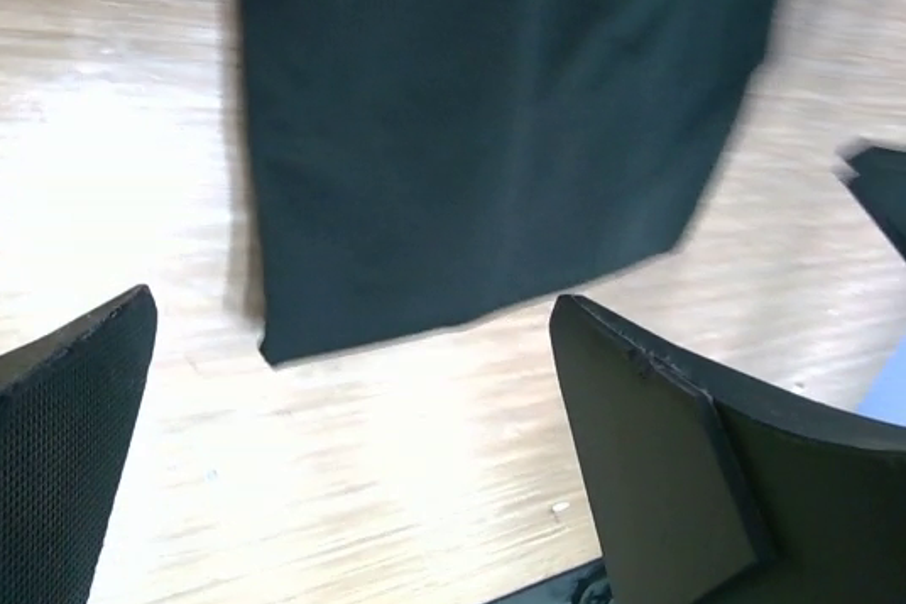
The side of the gripper that the black cloth @ (x=504, y=19) is on is the right.
The approach depth from the fingertips to the black cloth @ (x=504, y=19) is about 5.3 inches.
